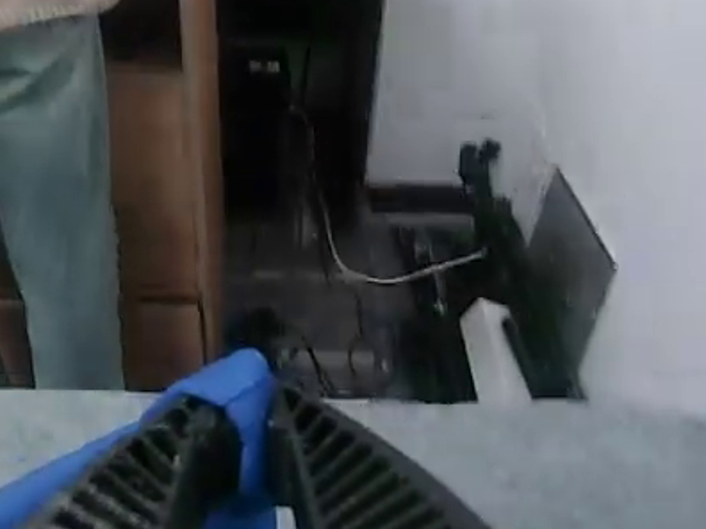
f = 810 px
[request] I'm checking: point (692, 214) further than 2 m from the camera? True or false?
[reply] false
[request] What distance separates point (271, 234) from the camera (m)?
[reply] Point (271, 234) sits about 1.81 m away.
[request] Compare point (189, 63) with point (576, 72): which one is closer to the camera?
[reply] Point (189, 63) is nearer the lens.
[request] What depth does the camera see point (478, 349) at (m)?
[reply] It's about 1.43 m away.
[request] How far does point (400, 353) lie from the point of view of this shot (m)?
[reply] Close to 1.56 m.
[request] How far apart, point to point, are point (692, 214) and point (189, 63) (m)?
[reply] Close to 0.65 m.
